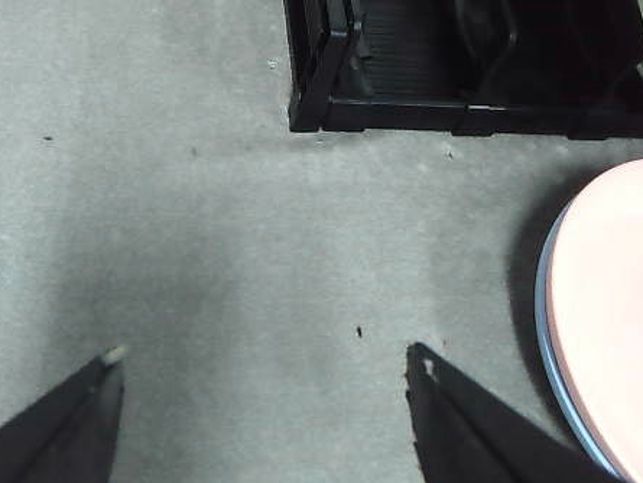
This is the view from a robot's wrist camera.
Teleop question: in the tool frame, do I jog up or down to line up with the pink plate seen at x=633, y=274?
down
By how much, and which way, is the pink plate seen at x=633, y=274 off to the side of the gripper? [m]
0.198 right
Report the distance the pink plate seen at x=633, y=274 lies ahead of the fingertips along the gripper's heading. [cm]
21.8
